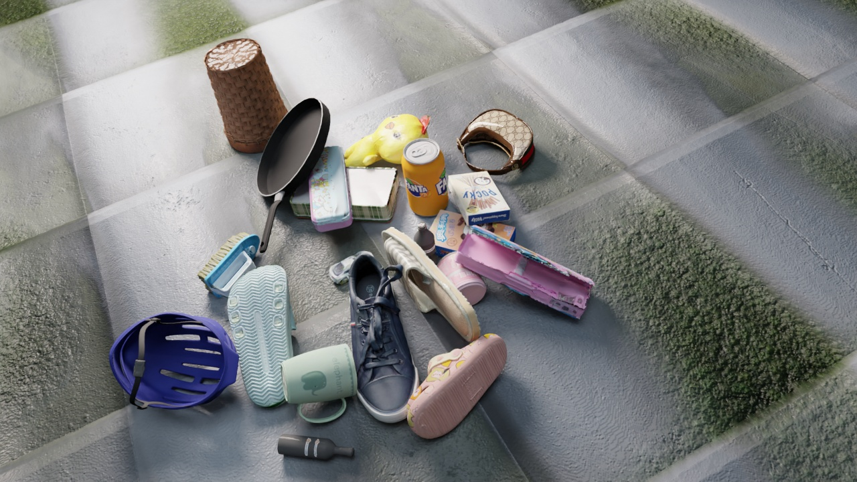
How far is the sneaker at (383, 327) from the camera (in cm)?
98.1
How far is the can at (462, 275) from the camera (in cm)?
105.6
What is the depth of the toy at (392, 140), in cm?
128.3
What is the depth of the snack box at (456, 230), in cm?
113.0
